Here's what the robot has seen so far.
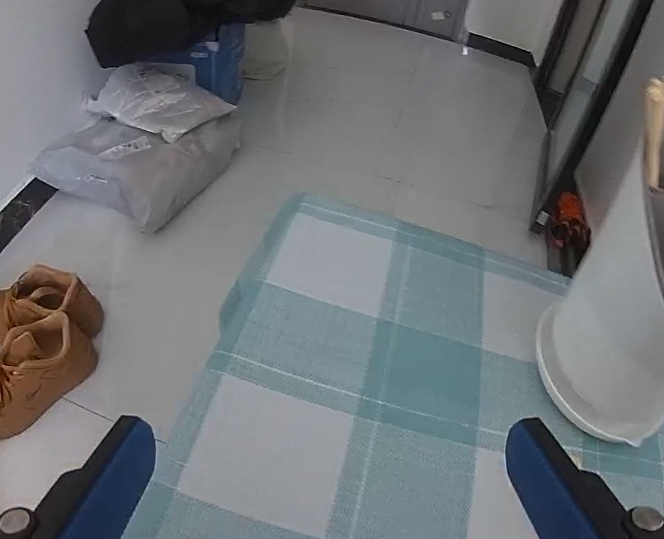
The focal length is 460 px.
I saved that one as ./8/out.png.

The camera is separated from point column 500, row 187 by 119.8 cm.
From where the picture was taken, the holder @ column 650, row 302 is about 18.0 cm away.
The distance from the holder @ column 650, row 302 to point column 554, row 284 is 16.2 cm.
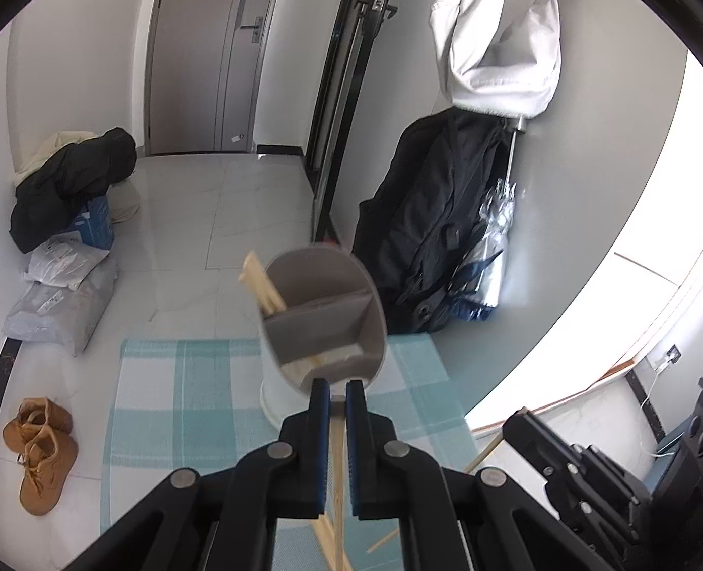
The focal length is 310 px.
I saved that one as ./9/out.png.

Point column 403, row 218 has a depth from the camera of 44.6 cm.
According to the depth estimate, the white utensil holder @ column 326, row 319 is 27.6 cm from the camera.
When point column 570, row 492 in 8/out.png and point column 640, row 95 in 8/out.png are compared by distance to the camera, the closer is point column 570, row 492 in 8/out.png.
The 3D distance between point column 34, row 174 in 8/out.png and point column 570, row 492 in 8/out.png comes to 108.9 cm.
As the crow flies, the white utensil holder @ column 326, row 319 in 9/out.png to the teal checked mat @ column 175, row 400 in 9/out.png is 20.4 cm.
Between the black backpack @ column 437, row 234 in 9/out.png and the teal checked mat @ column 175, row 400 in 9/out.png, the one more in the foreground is the teal checked mat.
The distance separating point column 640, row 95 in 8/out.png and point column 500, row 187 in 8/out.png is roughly 47.4 cm.
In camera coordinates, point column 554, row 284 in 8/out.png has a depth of 34.0 cm.
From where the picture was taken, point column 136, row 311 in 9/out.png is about 84.5 cm away.
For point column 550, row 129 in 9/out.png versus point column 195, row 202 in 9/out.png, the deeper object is point column 195, row 202 in 9/out.png.
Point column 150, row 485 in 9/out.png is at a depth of 21.1 cm.
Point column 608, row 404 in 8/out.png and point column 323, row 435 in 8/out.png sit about 16.5 cm from each other.
